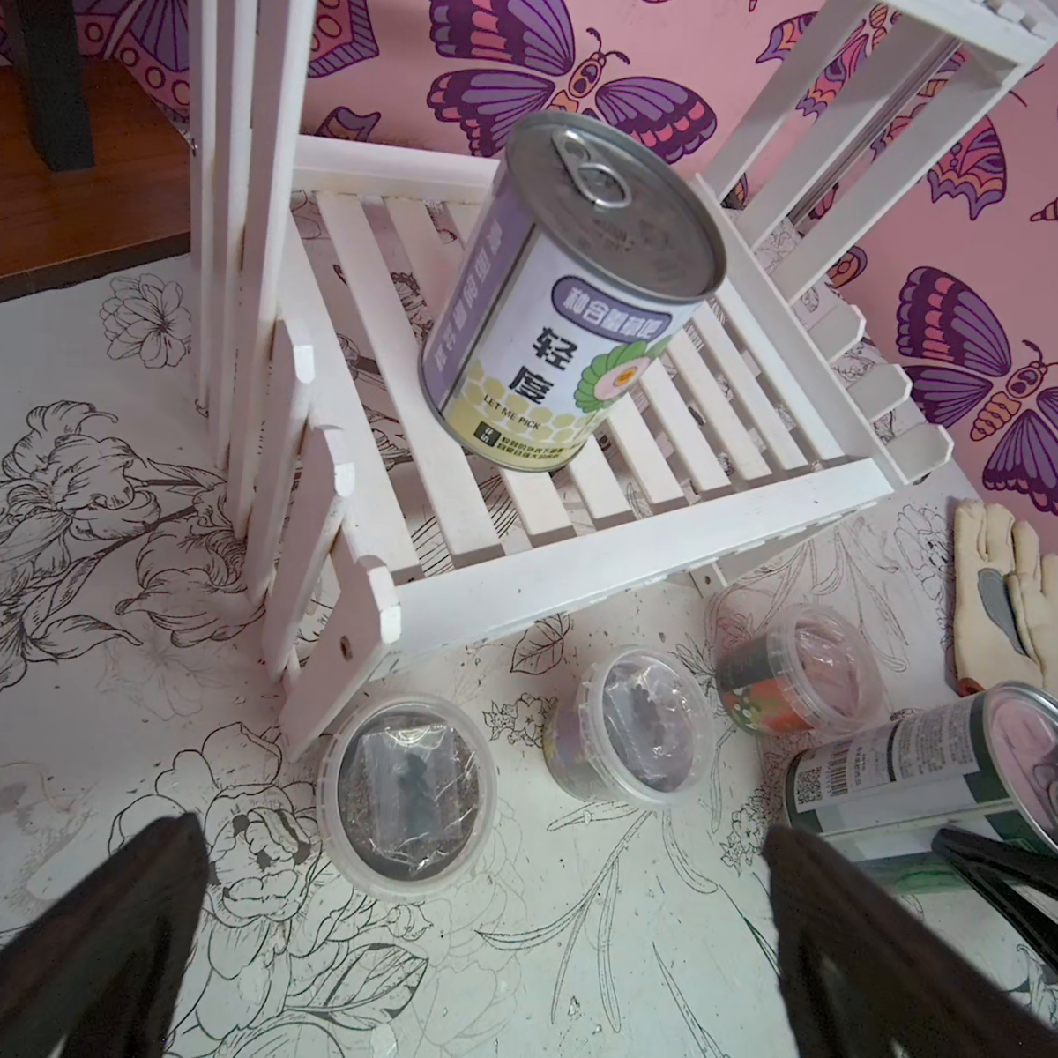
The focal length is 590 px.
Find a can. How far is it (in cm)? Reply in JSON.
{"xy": [592, 270], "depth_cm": 15.6}
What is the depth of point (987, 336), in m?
0.64
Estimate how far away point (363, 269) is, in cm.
24.1
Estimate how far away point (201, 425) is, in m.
0.33
